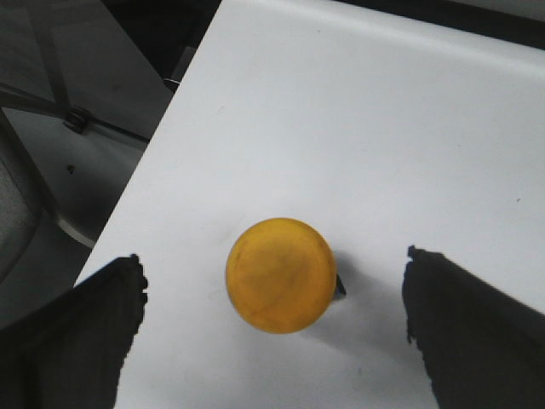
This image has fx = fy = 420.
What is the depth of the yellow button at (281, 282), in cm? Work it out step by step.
Real span ≈ 3.9 cm
Edges: (281, 218), (281, 332)
Apparent span = 332 - 218 = 114 px
Distance from the camera = focal length · real span / apparent span = 420 · 3.9 / 114 = 14.4 cm
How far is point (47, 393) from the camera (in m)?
0.07
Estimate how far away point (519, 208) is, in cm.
21.3
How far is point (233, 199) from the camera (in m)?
0.23
